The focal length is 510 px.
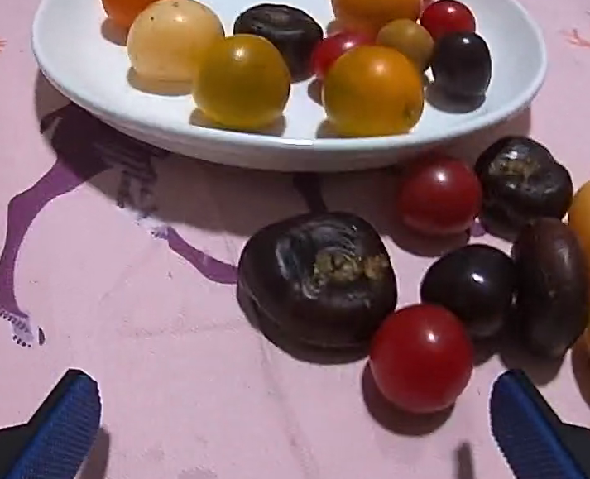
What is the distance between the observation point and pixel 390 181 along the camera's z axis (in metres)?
0.195

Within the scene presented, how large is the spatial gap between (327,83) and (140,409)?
12.8 centimetres

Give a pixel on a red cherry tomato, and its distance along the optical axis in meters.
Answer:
(419,357), 0.122 meters

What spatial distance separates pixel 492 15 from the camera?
0.258 meters

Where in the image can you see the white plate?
(70,65)

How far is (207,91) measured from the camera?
178 millimetres

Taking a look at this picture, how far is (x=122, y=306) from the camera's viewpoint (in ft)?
0.505

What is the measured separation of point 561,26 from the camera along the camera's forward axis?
308 mm

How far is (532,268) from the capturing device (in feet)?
0.438

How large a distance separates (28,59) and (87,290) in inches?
6.62

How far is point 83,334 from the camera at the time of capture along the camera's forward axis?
0.479 ft

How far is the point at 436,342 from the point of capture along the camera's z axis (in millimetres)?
123

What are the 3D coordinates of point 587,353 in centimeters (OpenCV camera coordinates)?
(9.3, 3.6, 14.0)

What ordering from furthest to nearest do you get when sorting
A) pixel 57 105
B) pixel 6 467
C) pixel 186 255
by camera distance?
pixel 57 105 > pixel 186 255 > pixel 6 467

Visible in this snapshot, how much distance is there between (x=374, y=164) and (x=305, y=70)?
0.070m

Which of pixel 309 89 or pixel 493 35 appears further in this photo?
pixel 493 35

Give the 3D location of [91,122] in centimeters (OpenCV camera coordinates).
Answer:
(-9.1, -5.2, 21.0)

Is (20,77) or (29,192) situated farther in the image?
(20,77)

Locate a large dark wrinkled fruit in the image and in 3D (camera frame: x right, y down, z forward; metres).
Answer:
(316, 279), at (0.006, 0.011, 0.141)

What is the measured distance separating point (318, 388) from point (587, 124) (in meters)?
0.203
